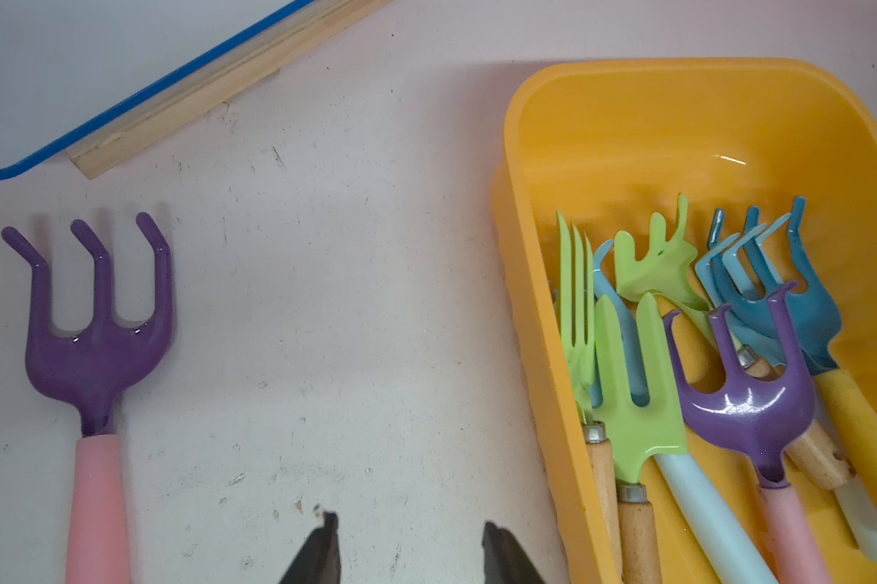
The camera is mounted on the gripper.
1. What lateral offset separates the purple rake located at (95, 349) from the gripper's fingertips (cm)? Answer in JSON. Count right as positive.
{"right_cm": -16.3}
